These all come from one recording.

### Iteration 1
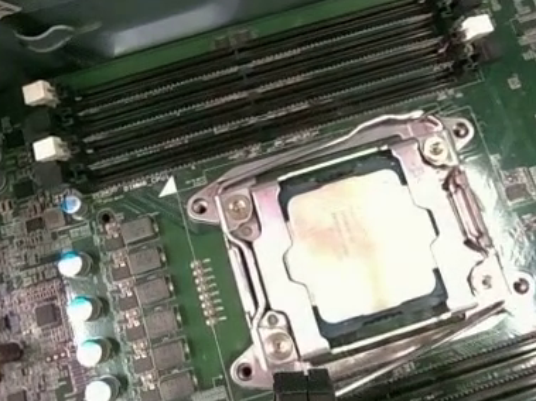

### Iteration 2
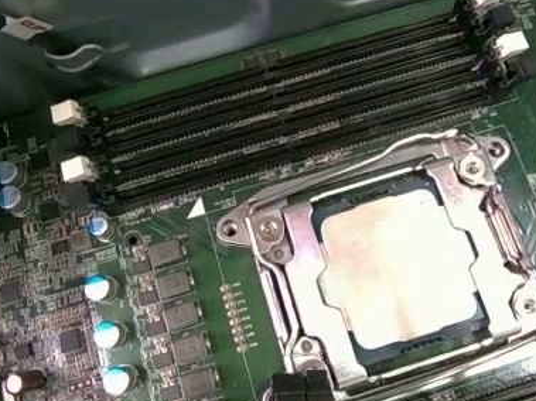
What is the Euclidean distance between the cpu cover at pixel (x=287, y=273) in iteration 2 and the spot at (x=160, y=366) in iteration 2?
4.9 cm.
